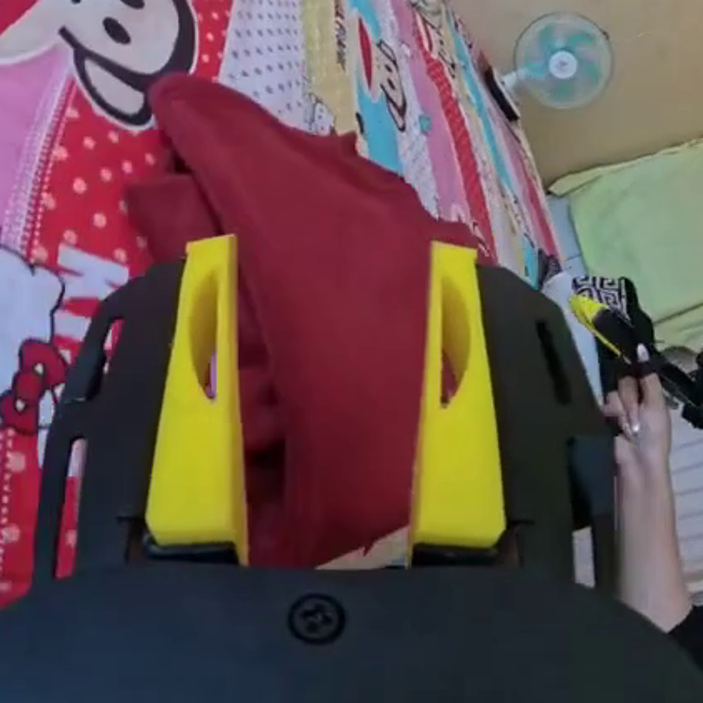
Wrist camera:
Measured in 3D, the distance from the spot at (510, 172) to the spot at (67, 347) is 1244 mm.
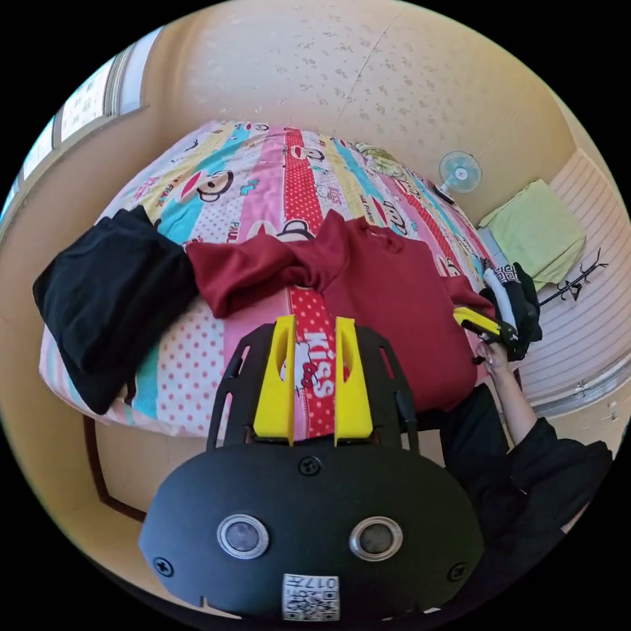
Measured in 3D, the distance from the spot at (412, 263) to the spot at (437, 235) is 399 mm.
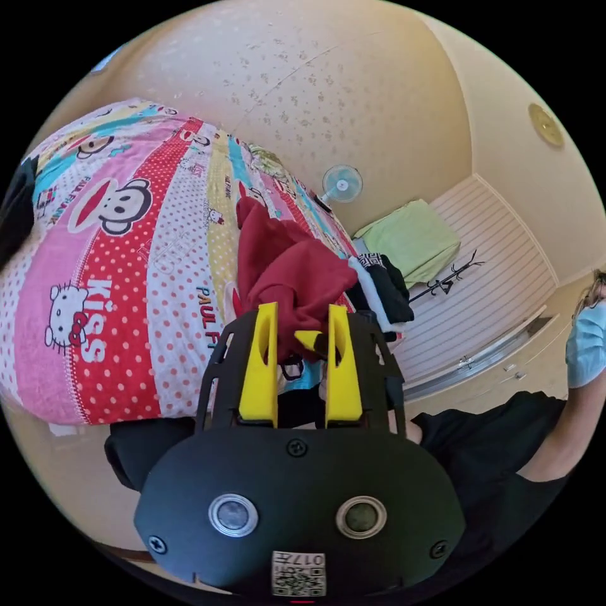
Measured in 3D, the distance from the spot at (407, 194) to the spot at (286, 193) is 1939 mm.
